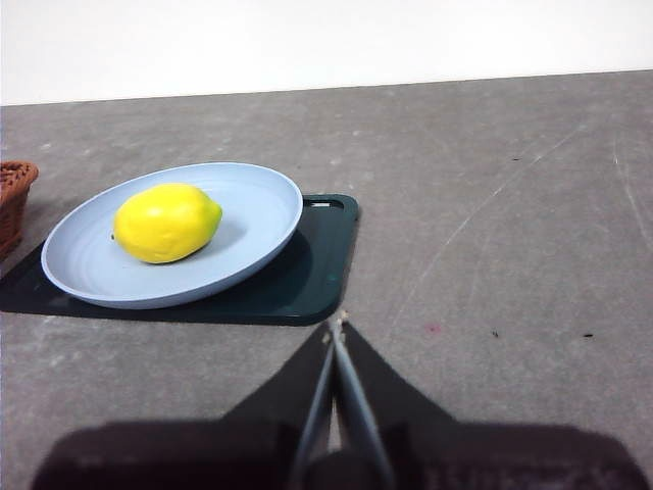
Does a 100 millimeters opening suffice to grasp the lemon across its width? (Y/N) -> Y
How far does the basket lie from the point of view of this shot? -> 394 millimeters
